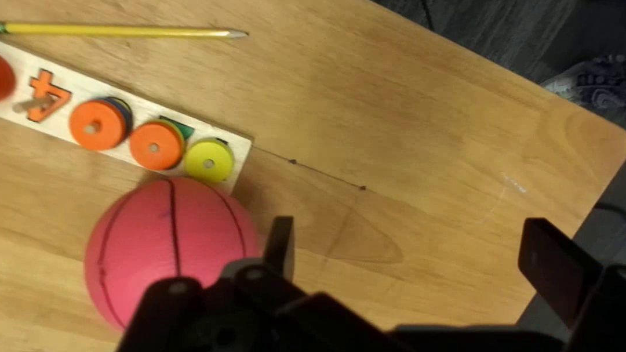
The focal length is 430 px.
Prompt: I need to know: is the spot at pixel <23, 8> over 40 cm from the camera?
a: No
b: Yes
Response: a

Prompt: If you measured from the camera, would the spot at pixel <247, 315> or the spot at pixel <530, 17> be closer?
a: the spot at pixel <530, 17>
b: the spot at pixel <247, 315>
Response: b

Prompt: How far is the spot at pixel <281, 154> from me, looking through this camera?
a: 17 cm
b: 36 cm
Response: b

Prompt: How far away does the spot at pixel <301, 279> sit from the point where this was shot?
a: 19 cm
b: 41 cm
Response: b

